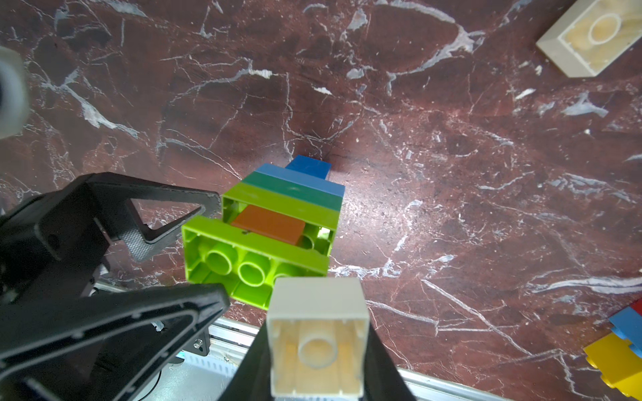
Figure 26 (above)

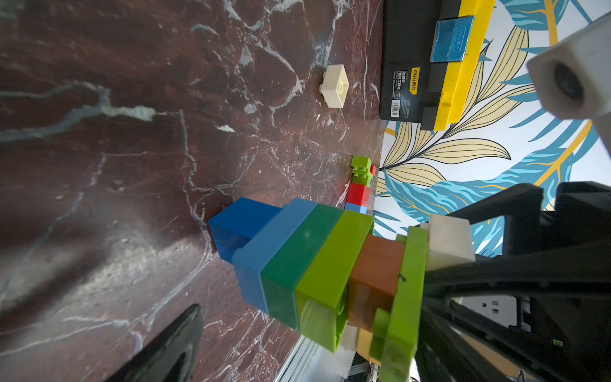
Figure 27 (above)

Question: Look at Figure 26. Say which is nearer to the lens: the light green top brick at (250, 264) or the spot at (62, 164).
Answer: The light green top brick at (250, 264) is closer.

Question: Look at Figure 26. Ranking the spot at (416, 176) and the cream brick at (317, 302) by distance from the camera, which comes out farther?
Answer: My answer is the spot at (416, 176).

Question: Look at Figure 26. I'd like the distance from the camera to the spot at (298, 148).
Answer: 0.207 m, roughly.

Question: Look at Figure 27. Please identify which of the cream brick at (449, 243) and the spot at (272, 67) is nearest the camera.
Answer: The cream brick at (449, 243) is closer to the camera.

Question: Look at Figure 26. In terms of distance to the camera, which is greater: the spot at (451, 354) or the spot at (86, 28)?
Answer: My answer is the spot at (451, 354).

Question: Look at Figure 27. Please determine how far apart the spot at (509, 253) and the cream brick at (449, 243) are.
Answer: I'd say 0.062 m.

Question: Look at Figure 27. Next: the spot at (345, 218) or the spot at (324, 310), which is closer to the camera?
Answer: the spot at (324, 310)

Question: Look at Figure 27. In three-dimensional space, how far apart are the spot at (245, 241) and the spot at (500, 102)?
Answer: approx 0.757 m

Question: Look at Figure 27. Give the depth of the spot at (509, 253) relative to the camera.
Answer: 0.140 m or so.

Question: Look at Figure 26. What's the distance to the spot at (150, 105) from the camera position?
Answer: It's about 0.220 m away.

